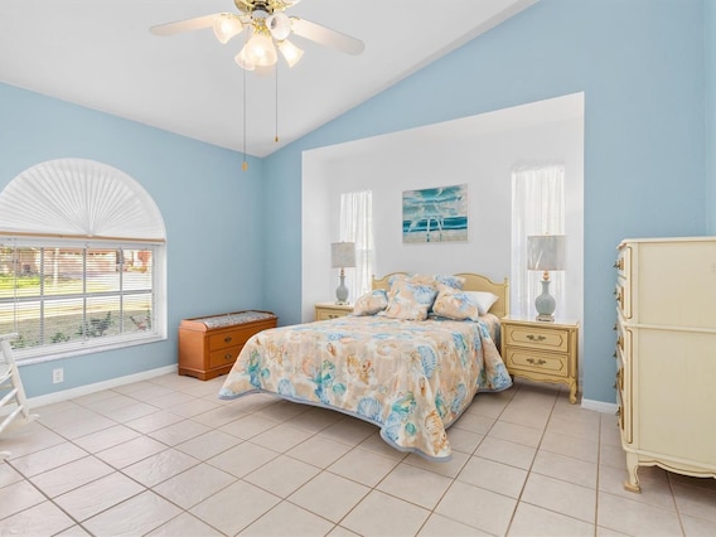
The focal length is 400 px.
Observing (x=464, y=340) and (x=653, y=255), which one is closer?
(x=653, y=255)

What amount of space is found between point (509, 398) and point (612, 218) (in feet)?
5.55

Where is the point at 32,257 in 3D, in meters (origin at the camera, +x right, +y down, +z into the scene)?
(-2.77, -0.09, 3.33)

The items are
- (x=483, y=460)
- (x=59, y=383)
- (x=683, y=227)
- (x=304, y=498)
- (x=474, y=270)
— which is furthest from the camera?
(x=474, y=270)

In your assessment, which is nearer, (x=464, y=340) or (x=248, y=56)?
(x=248, y=56)

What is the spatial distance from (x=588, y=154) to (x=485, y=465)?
97.7 inches

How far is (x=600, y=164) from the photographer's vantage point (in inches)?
123

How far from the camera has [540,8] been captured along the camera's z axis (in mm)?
3325

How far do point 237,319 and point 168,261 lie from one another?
97cm

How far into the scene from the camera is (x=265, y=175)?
17.4ft

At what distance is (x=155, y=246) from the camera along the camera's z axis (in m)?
4.24

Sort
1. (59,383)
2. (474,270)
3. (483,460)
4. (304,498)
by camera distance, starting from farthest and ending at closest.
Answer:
(474,270) > (59,383) > (483,460) > (304,498)

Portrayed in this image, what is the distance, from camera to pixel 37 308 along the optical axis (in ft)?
11.0

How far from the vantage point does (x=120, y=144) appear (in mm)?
3783

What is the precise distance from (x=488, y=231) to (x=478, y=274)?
0.47m

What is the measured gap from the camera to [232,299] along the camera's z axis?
4.93 meters

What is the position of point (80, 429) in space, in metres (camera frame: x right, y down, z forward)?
(-2.00, 1.16, 2.81)

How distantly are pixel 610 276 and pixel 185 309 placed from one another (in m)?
4.13

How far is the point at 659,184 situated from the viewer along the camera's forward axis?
290cm

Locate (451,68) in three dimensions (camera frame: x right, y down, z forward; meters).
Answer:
(0.90, -1.92, 3.82)

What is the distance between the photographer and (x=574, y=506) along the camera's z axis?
6.31ft

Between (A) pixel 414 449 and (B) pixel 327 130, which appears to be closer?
(A) pixel 414 449

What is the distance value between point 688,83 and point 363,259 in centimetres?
340
